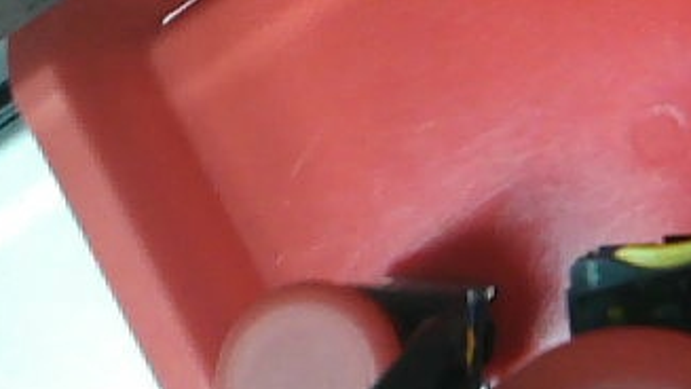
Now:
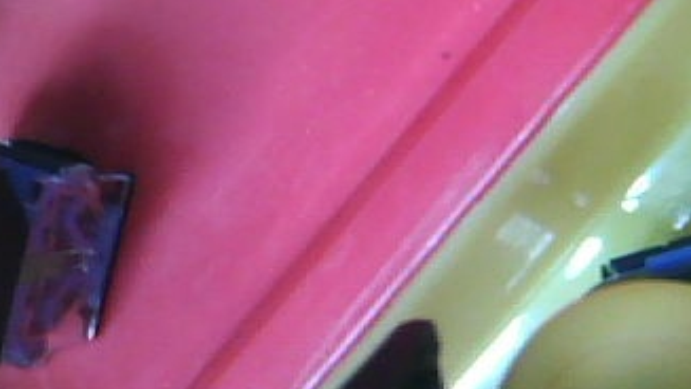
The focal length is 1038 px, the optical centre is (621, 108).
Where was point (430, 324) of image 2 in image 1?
on the gripper
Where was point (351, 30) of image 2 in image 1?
out of view
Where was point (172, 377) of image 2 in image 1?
out of view
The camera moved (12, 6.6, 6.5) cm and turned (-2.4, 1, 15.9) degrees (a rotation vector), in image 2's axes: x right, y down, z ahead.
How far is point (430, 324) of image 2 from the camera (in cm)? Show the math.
Same point in image 1: it moves with the camera, so can't triangulate
Depth by eye ≈ 10.9 cm
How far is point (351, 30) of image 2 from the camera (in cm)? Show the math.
Same point in image 1: out of view, so can't triangulate
Depth by eye ≈ 19.5 cm
